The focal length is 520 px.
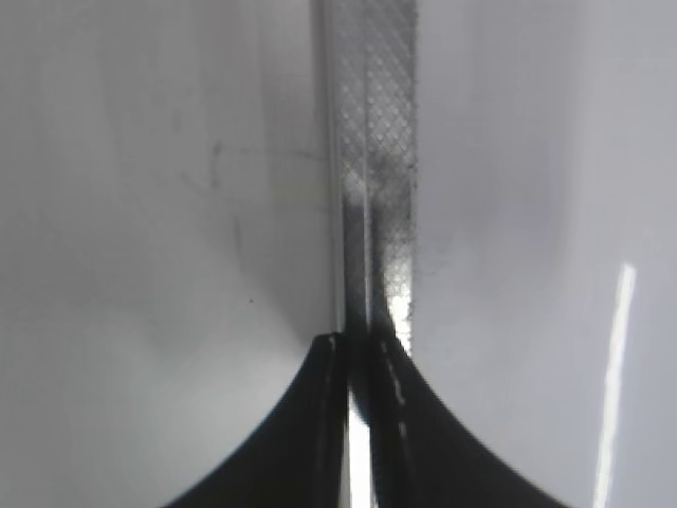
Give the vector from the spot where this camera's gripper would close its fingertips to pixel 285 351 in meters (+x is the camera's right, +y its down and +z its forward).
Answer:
(-0.015, -0.004, 0.006)

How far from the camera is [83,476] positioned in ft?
0.42

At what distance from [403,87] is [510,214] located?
3.9cm

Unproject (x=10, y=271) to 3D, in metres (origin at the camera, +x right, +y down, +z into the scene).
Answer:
(-0.070, 0.007, 0.112)

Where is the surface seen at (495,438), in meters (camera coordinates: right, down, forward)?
(0.042, 0.054, 0.139)

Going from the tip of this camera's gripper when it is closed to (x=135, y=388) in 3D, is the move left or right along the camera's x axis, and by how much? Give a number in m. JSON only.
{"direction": "left", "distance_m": 0.050}

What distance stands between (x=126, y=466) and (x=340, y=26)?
11.4cm

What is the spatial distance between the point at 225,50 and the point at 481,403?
0.10 m

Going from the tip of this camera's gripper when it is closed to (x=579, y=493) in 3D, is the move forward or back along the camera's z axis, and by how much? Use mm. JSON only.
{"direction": "forward", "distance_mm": 28}

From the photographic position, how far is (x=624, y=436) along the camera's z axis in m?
0.14

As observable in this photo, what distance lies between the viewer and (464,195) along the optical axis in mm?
119

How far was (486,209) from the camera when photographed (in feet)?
0.40

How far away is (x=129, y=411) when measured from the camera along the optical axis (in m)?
0.12

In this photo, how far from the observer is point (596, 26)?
0.368 feet

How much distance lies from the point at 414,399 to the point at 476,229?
0.05 metres

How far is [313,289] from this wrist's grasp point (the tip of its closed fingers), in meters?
0.02

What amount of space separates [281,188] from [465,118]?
0.142 feet

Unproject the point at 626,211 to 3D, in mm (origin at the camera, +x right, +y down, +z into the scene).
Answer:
(69, -6, 125)

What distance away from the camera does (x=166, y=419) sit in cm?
12.7

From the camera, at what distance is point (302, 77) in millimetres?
109

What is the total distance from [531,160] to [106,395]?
0.11 meters

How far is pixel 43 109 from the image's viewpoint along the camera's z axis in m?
0.10
